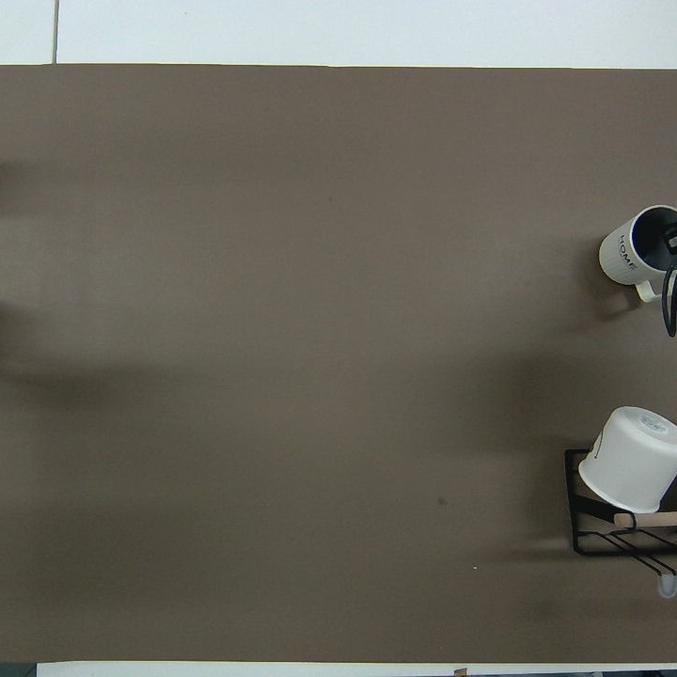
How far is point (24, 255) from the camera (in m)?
0.87
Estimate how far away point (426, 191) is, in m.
0.88
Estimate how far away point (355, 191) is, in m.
0.88
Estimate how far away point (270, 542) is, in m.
0.83
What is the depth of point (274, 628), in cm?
81.6
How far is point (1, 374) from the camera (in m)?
0.85
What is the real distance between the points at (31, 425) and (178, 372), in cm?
20.1
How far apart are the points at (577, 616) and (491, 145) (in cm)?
62.8
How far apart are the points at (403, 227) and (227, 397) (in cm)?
33.0
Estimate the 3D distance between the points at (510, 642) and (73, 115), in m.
0.91
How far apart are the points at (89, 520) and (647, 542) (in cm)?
71.6
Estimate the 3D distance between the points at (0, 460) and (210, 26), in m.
0.66
